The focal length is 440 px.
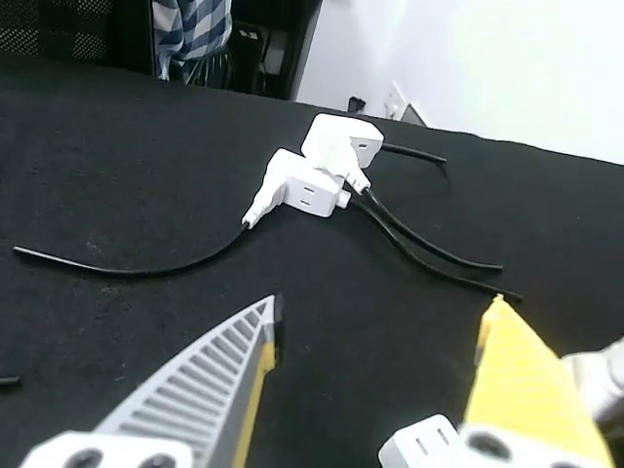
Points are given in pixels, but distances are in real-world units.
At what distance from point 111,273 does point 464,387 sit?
18.9 cm

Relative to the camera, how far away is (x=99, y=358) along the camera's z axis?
19.4 cm

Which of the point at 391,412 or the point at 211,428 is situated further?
the point at 391,412

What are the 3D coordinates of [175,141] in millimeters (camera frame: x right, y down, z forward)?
(-90, -62, 309)

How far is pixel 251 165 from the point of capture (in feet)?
1.033

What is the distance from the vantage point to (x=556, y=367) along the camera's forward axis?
0.096 metres

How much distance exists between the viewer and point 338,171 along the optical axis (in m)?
0.292

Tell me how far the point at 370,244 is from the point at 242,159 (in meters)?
0.110

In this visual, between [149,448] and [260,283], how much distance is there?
0.169 meters

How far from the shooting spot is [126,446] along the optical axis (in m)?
0.074

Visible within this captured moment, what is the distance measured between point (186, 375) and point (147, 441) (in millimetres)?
22

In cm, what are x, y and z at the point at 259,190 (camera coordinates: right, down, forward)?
(-3.0, -2.7, 29.9)

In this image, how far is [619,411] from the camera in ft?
0.717

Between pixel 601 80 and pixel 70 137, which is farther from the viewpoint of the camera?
pixel 601 80

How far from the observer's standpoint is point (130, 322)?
0.208m

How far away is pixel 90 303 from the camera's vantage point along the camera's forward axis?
0.210m

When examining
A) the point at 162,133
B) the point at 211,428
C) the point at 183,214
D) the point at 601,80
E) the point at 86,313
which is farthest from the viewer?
the point at 601,80

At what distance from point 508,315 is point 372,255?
0.522 feet

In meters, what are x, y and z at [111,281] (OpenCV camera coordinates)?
(-0.096, 0.025, 0.221)

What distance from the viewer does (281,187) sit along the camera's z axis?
0.930 ft

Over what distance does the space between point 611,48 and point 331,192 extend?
82.2cm

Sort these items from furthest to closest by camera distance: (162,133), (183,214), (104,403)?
(162,133)
(183,214)
(104,403)

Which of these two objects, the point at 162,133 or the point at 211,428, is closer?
the point at 211,428
